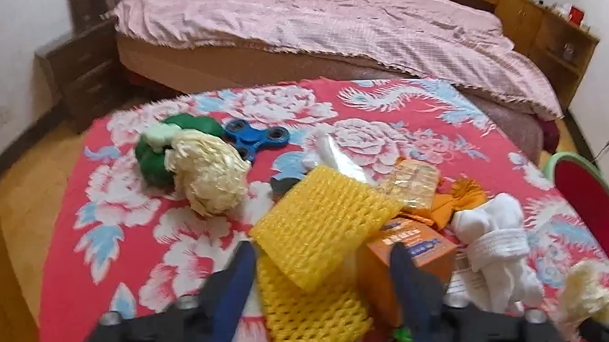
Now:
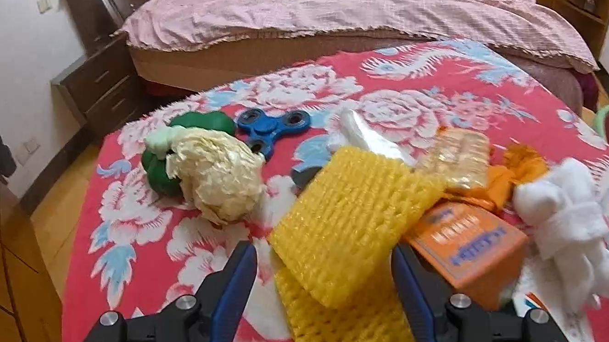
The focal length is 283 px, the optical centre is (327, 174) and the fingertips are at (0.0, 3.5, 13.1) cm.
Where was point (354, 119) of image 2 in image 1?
[328, 143]
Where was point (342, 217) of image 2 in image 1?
[318, 222]
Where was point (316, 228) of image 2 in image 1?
[296, 228]
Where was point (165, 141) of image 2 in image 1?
[163, 137]
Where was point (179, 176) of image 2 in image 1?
[175, 170]
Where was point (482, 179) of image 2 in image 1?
[428, 203]
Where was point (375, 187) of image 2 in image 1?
[347, 202]
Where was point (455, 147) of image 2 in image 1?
[409, 175]
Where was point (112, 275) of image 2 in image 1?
[97, 251]
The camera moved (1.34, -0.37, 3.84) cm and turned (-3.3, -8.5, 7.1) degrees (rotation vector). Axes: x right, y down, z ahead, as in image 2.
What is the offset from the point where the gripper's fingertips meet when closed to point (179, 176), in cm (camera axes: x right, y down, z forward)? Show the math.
Match in image 1: (175, 170)
Lens distortion: significant, but it mostly cancels in the depth
With the camera's turn undone = (175, 170) rotated by (3.3, 8.5, -7.1) degrees = (225, 170)
Parallax in x = 225 − 179 = 46 px
Pixels from centre = 225 − 327 = -102 px
Depth = (focal length × move right − pixels from centre × move ahead) ÷ parallax = (283 × 1.34 − (-102) × 3.84) ÷ 46 = (379.22 − (-391.68)) ÷ 46 = 770.9 ÷ 46 = 16.8 cm
Right of the camera ≈ -9.7 cm
Down from the camera ≈ 0.1 cm
Offset = (right, down, depth) − fingertips = (-9.7, 0.1, 16.8) − (0.0, 3.5, 13.1) = (-9.7, -3.4, 3.7) cm
Would closing now pinch that exact spot? no
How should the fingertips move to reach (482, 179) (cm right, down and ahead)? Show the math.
Match in image 1: (428, 203)
Lens distortion: too large to triangulate
Estimated depth ≈ 14.1 cm
Right of the camera ≈ 8.7 cm
Down from the camera ≈ 0.3 cm
Offset = (right, down, depth) − fingertips = (8.7, 0.3, 14.1) − (0.0, 3.5, 13.1) = (8.7, -3.2, 1.0) cm
Would closing now pinch that exact spot? no
